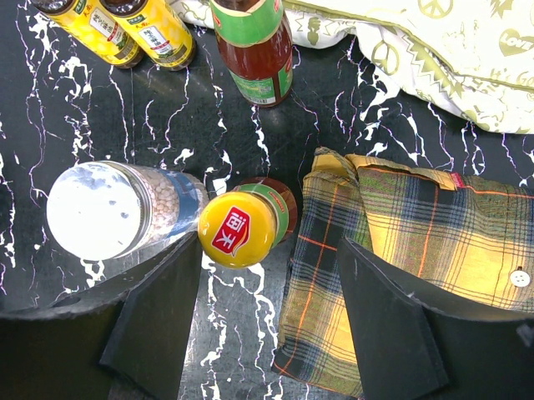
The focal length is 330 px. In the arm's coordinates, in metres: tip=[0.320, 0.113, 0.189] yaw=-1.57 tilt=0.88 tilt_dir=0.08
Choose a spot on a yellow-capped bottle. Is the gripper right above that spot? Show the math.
Yellow-capped bottle: at (238, 236)
Where the gripper would land: (266, 246)
Error right in the picture ≈ -0.010 m
Error up in the picture ≈ 0.006 m
Picture right, in the arm's axes = (cos(yaw), sin(yaw)) = (cos(-1.57), sin(-1.57)) = (0.001, -1.000)
Picture up, in the arm's axes = (-sin(yaw), cos(yaw)) = (1.000, 0.001)
Move = error right × picture right + error up × picture up = -0.010 × (0.001, -1.000) + 0.006 × (1.000, 0.001) = (0.006, 0.010) m
New position = tip + move = (0.320, 0.113) + (0.006, 0.010) = (0.326, 0.123) m
Distance to move = √(0.006² + 0.010²) = 0.012 m
Lined up (within 0.02 m)? 0.012 < 0.02, so yes
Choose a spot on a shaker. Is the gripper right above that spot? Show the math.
Shaker: at (109, 208)
Where the gripper would land: (266, 246)
Error right in the picture ≈ -0.090 m
Error up in the picture ≈ 0.017 m
Picture right, in the arm's axes = (cos(yaw), sin(yaw)) = (cos(-1.57), sin(-1.57)) = (0.001, -1.000)
Picture up, in the arm's axes = (-sin(yaw), cos(yaw)) = (1.000, 0.001)
Move = error right × picture right + error up × picture up = -0.090 × (0.001, -1.000) + 0.017 × (1.000, 0.001) = (0.017, 0.090) m
New position = tip + move = (0.320, 0.113) + (0.017, 0.090) = (0.337, 0.203) m
Distance to move = √(0.017² + 0.090²) = 0.092 m
Lined up (within 0.02 m)? 0.092 ≥ 0.02, so no
